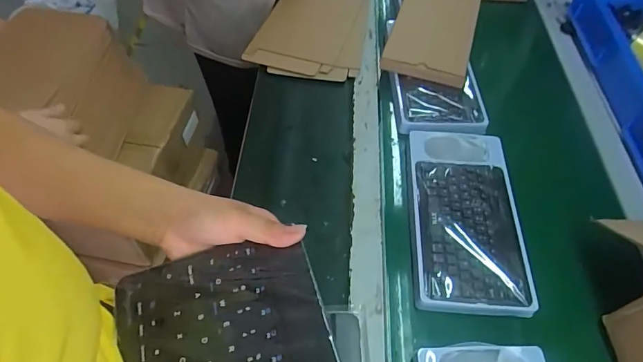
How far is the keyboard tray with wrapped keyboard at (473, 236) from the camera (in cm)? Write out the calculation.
Opposite edges: (469, 133), (476, 314)
Actual size ≈ 29.2 cm
Size in the image = √((476 - 469)² + (314 - 133)²) = 181 px
Focal length ≈ 410 px
Distance = focal length × actual size / size in the image = 410 × 29.2 / 181 = 66.1 cm
